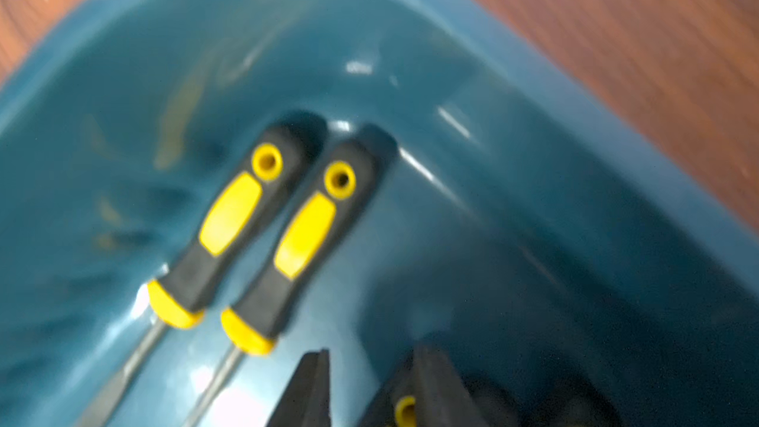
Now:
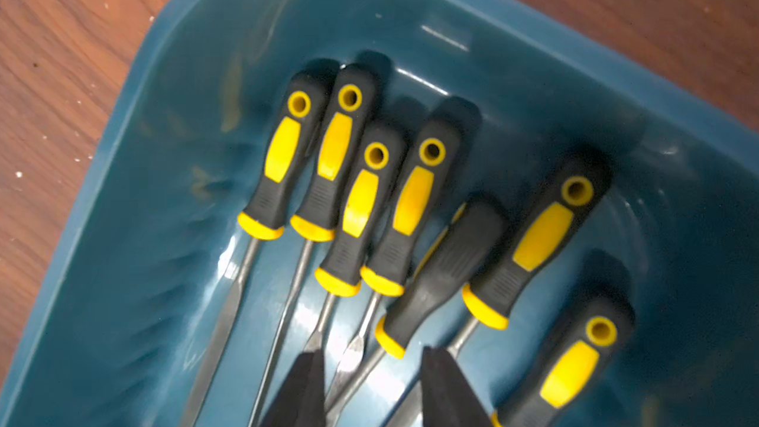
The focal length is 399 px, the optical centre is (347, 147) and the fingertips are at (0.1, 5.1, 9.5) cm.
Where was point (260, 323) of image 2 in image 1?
out of view
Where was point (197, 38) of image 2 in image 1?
[142, 38]
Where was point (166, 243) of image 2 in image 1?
[34, 298]
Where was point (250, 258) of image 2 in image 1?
[148, 344]
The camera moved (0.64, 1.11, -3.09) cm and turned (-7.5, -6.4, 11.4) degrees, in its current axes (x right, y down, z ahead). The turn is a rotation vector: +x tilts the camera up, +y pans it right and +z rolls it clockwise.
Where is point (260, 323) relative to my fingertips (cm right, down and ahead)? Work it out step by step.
In image 1: out of view, so can't triangulate
Depth ≈ 16.8 cm
Right of the camera ≈ -3.7 cm
Down from the camera ≈ 6.9 cm
From the fingertips = (right, down, depth) - fingertips = (-3.7, 6.9, 16.8) - (0.1, 5.1, 9.5) = (-3.8, 1.8, 7.3) cm
Is that point where the fingertips would close? no
